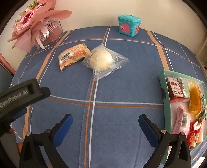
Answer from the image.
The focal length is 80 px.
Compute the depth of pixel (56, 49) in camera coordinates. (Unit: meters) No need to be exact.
0.25
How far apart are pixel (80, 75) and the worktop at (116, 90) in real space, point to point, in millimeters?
96
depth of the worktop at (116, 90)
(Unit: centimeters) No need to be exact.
17
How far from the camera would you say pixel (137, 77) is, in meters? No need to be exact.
0.18
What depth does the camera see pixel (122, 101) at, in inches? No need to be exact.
6
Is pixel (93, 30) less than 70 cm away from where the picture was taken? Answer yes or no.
Yes.
